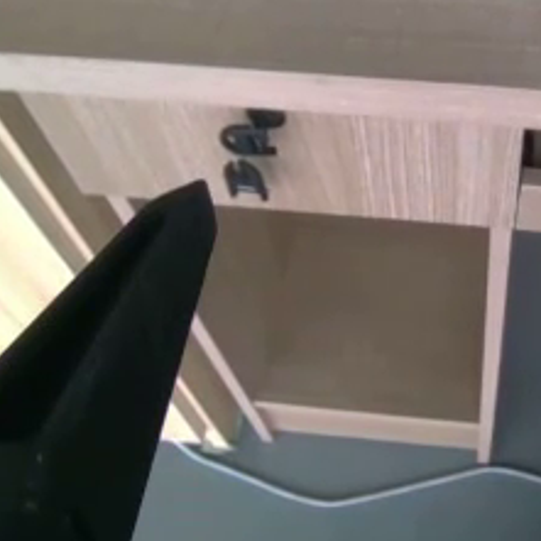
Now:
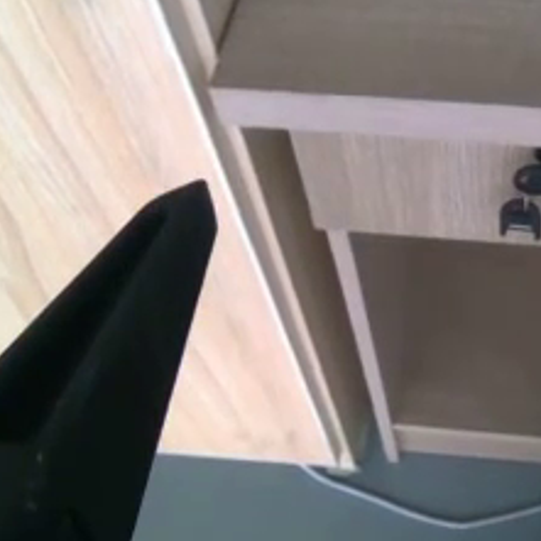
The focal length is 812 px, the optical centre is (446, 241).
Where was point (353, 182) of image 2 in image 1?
[97, 145]
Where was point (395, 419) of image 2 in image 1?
[254, 396]
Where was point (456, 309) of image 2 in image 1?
[328, 291]
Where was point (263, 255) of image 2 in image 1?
[45, 221]
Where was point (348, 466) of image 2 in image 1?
[220, 444]
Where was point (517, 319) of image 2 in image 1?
[387, 301]
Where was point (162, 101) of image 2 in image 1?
out of view
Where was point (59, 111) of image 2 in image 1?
out of view
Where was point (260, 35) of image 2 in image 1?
out of view
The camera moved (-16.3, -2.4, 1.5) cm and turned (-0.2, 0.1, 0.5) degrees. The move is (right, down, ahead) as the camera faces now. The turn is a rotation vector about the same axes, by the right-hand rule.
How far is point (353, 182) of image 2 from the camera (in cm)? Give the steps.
Match in image 1: (97, 145)
Lens distortion: small
With the camera's turn undone = (97, 145) rotated by (0.2, -0.1, -0.5) degrees = (94, 145)
Shift in x = 94 - 353 = -259 px
Pixels from centre = 94 - 446 = -352 px
Depth = (focal length · move right - pixels from centre · move ahead) / shift = (812 · (-16.3) - (-352) · 1.5) / (-259) = (-13235.6 - (-528)) / (-259) = -12707.6 / (-259) = 49.1 cm
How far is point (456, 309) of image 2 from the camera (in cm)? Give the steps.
Match in image 1: (328, 291)
Lens distortion: small
With the camera's turn undone = (328, 291) rotated by (0.2, -0.1, -0.5) degrees = (327, 289)
Shift in x = 327 - 456 = -129 px
Pixels from centre = 327 - 446 = -119 px
Depth = (focal length · move right - pixels from centre · move ahead) / shift = (812 · (-16.3) - (-119) · 1.5) / (-129) = (-13235.6 - (-178.5)) / (-129) = -13057.1 / (-129) = 101.2 cm
